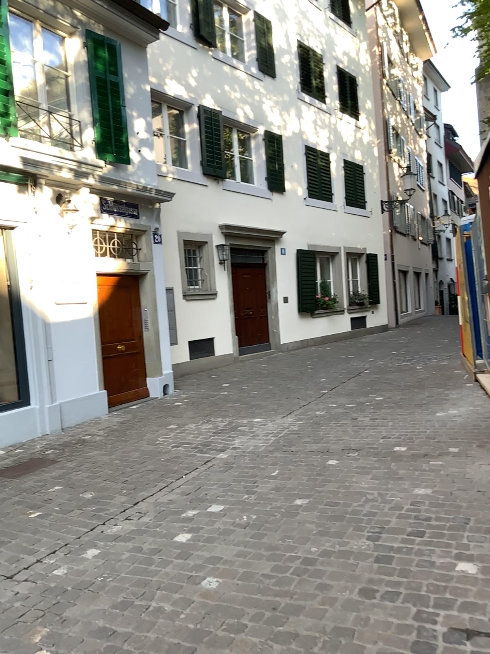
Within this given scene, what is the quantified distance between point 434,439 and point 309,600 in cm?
259

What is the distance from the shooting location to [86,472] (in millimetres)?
4699

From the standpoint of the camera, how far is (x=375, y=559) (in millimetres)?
2688

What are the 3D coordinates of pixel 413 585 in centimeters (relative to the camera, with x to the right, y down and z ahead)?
(75, 118, 242)

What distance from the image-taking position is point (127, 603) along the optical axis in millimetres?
2523

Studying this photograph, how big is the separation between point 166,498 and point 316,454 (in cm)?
134

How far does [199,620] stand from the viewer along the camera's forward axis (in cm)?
232

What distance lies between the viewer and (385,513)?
3.22 m

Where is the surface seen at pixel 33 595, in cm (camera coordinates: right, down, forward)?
(-104, 136, 269)

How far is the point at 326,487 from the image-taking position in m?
3.76

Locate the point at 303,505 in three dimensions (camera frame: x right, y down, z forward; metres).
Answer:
(0.38, 1.19, 3.48)

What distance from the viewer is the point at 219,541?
309 centimetres

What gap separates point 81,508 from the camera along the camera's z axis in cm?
385

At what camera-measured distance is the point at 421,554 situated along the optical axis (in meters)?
2.68
